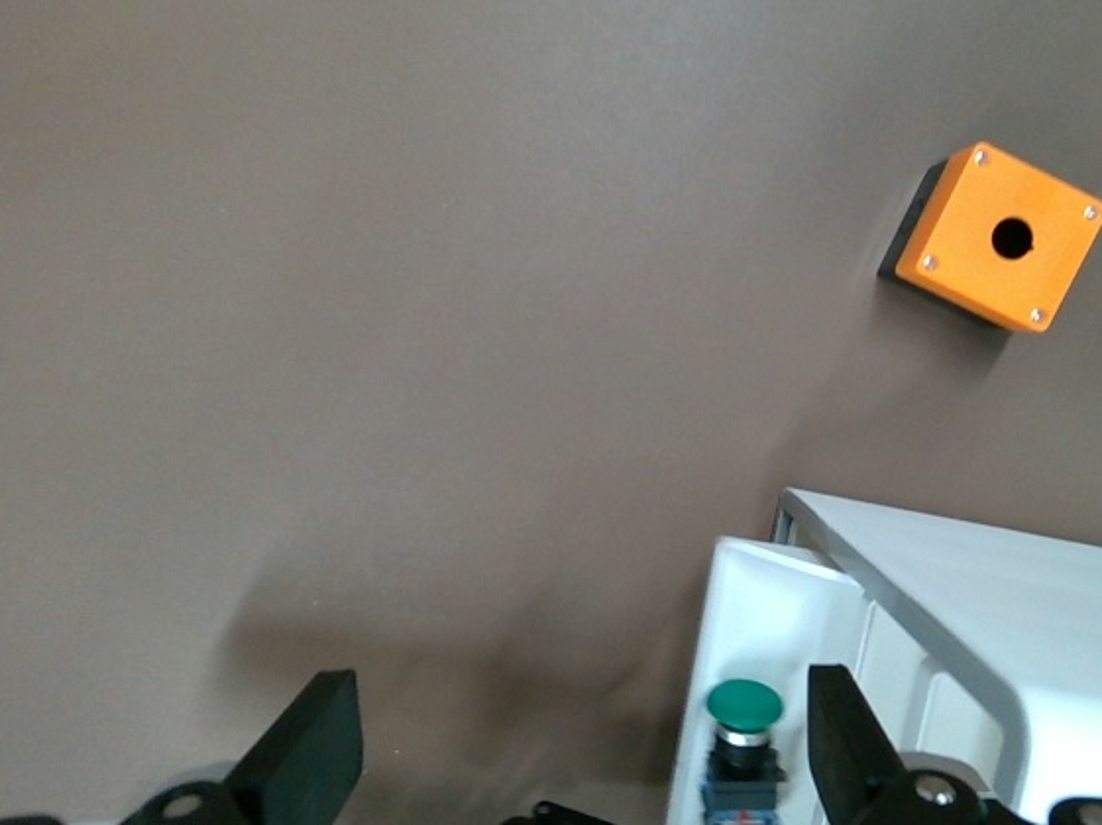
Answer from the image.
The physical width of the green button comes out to 1 inch.
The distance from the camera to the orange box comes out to 15 inches.
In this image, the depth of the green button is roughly 15 inches.
